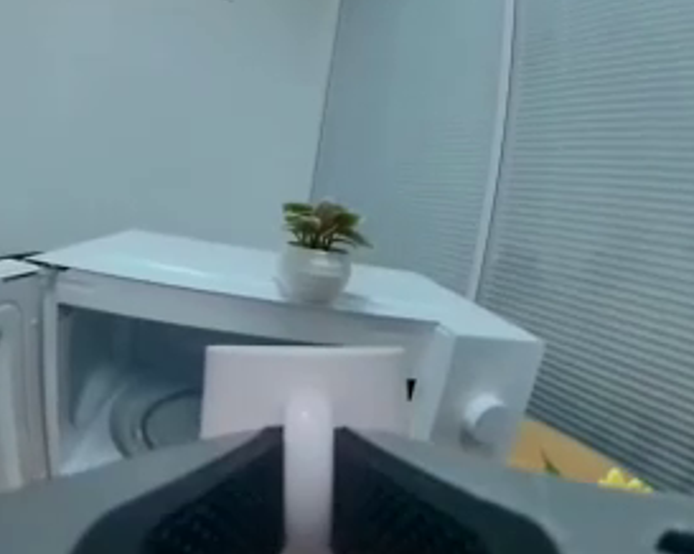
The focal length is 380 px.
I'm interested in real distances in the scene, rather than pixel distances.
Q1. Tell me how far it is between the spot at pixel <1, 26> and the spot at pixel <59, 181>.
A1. about 83.5 centimetres

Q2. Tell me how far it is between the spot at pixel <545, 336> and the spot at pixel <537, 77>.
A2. about 70.7 centimetres

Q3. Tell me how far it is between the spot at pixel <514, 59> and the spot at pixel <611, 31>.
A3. about 29.8 centimetres

